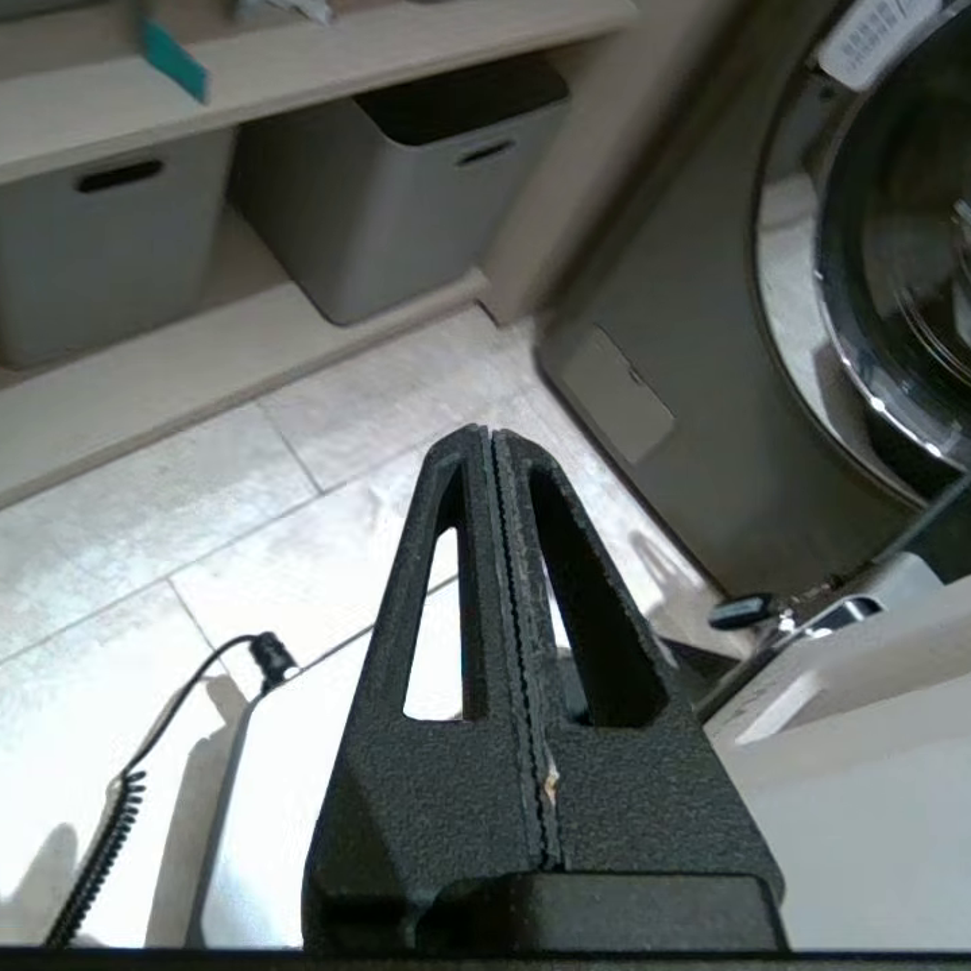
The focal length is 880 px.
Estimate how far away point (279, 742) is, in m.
0.632
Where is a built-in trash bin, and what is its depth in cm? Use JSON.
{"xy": [378, 180], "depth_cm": 89.5}
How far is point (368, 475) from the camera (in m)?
1.070
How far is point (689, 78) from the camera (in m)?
0.909
